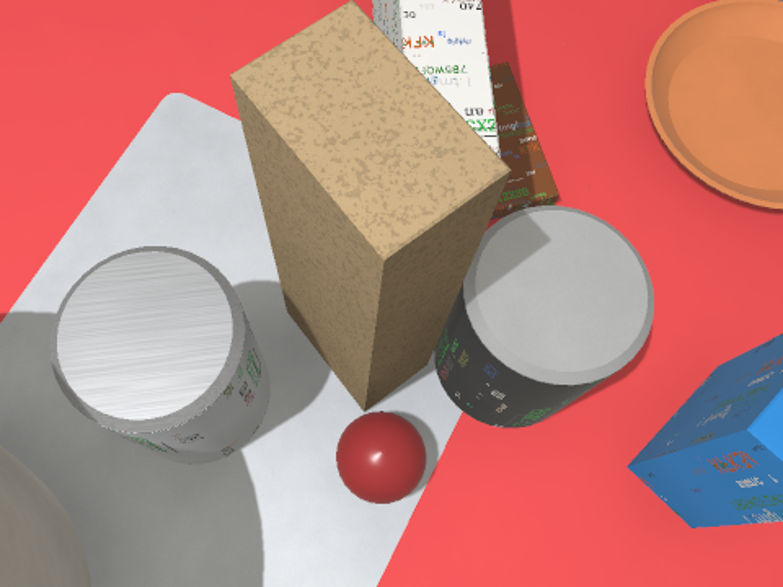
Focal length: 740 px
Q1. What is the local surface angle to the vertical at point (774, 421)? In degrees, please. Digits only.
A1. 90

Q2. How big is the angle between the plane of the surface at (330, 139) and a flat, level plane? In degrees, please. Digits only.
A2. 0

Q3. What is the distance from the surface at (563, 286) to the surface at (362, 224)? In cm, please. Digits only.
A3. 13

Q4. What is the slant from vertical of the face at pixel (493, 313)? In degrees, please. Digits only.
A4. 89

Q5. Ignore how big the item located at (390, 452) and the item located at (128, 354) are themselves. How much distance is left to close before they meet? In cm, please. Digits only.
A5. 4

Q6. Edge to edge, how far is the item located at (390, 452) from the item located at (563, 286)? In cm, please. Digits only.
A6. 3

